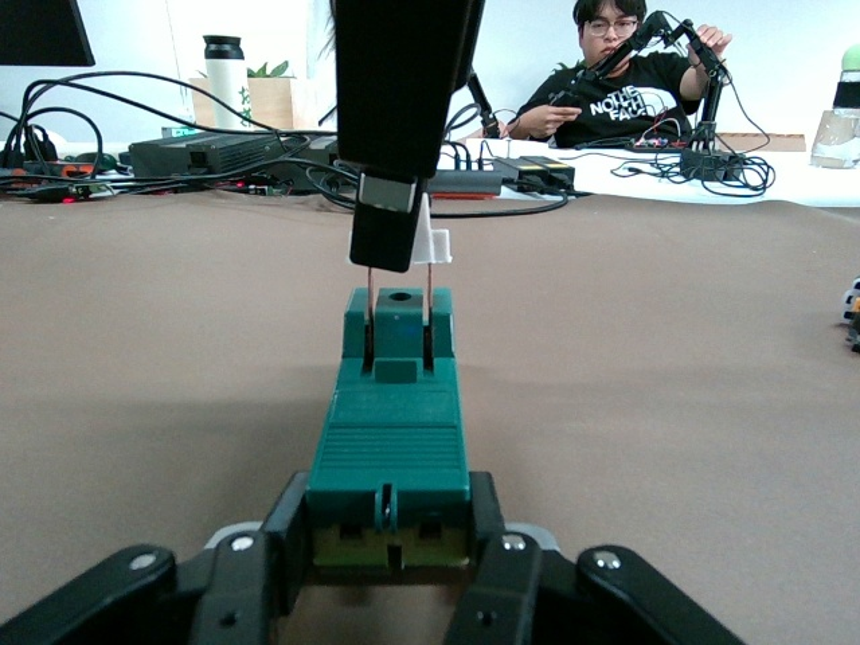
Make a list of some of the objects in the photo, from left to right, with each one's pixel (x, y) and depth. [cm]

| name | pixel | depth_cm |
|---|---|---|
| white tumbler | [226, 67] | 91.0 |
| cardboard box | [282, 102] | 102.7 |
| white plastic part | [430, 246] | 19.2 |

